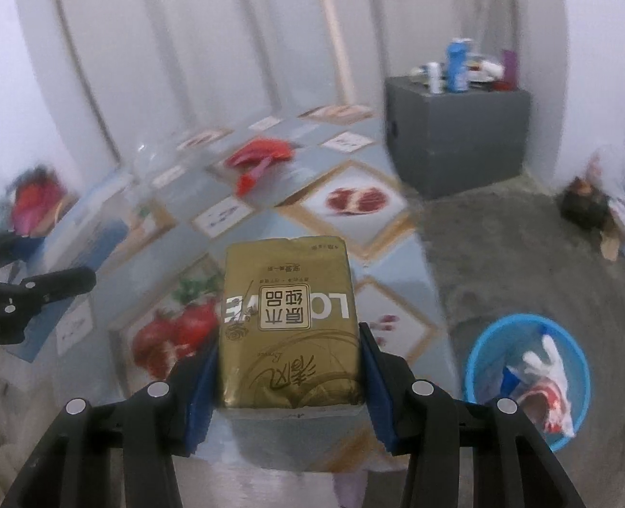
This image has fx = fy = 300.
camera range to the grey cabinet @ 458,137:
863 millimetres
camera range to the gold tissue pack @ 288,324:
100 millimetres
camera range to the blue bin @ 525,377:
352 millimetres
camera range to point 414,120:
881 millimetres
